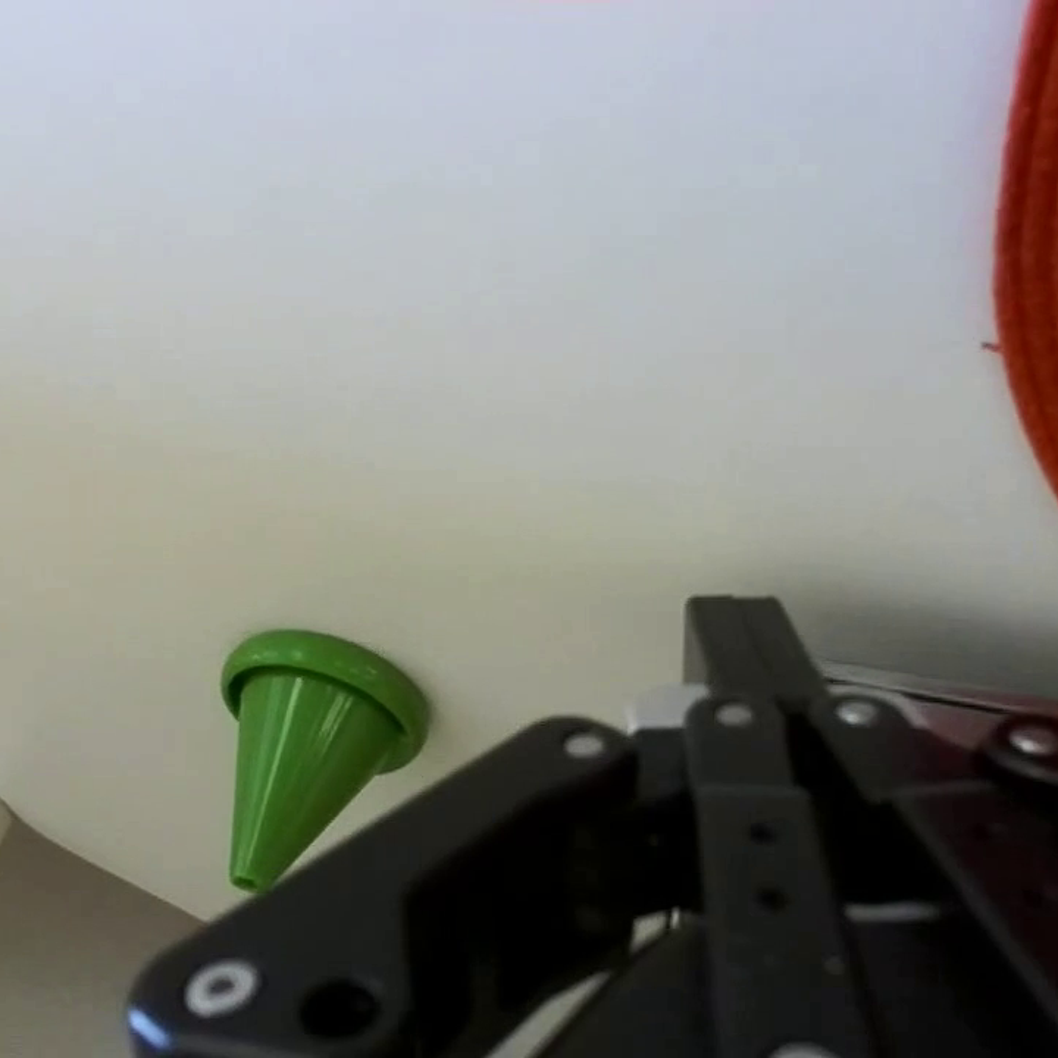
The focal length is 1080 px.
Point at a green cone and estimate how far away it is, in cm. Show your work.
Location: (326, 703)
Endpoints: (237, 762), (415, 754)
Size in the image = sqrt((415 - 237)^2 + (762 - 754)^2) = 178 px
Actual size: about 5.8 cm
Distance = focal length * actual size / size in the image = 1080 * 5.8 / 178 = 35.2 cm
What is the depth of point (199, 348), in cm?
25.4
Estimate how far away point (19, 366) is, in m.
0.275
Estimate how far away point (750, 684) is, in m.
0.139
